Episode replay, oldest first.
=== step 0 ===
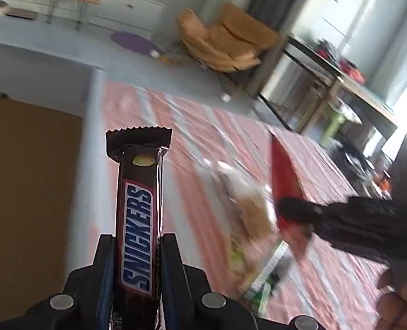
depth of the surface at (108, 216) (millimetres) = 384
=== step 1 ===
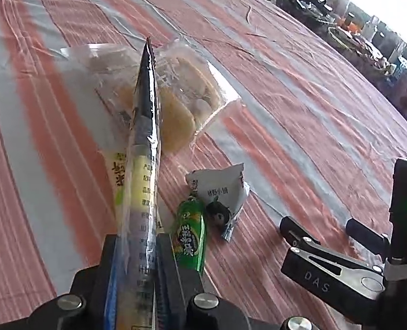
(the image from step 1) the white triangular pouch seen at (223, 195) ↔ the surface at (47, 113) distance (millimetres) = 184
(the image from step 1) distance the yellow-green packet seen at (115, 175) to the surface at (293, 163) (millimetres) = 201
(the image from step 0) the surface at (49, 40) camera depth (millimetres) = 1875
